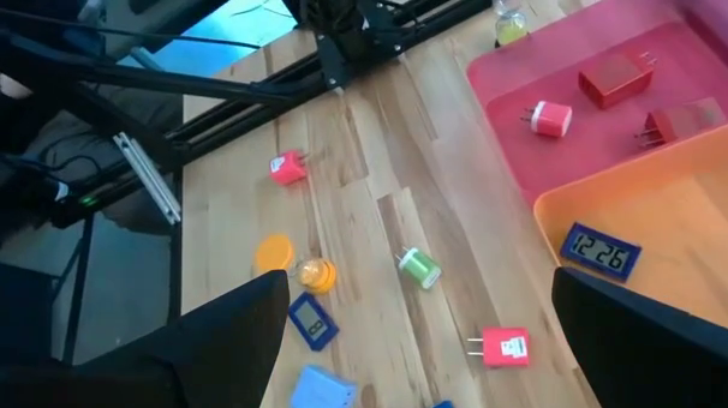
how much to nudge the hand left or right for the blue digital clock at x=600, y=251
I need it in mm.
right: 184 millimeters

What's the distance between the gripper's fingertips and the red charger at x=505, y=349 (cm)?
26.8 centimeters

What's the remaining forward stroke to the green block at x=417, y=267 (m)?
0.268 meters

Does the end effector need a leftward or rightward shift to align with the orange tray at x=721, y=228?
right

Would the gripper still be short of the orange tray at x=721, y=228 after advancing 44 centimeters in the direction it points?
no

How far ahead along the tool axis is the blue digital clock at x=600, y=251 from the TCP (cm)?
23.2 centimeters

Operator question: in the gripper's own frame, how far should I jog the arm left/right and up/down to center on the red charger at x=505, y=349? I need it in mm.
right: 89 millimeters, down: 175 millimeters

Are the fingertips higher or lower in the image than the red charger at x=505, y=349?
higher

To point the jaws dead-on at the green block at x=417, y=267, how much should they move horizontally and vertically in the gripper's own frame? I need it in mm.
right: 16 millimeters, down: 138 millimeters

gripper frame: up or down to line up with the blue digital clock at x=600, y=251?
down

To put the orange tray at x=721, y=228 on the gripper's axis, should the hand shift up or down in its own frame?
down

